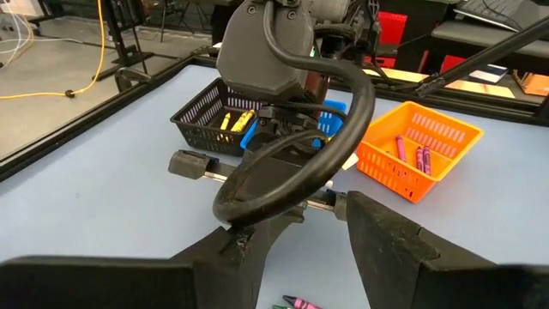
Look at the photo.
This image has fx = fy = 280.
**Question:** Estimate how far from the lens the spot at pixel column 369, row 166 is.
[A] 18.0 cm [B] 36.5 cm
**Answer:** [B]

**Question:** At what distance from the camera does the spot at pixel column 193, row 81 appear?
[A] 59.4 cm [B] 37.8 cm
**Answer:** [A]

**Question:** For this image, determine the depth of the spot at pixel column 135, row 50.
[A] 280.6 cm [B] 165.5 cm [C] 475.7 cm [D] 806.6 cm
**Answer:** [A]

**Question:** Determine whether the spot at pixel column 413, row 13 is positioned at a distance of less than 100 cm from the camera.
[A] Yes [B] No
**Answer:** [A]

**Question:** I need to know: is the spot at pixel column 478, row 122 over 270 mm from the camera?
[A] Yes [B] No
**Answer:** [A]

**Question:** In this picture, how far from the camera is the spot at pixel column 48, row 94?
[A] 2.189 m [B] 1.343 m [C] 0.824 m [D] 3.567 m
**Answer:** [A]

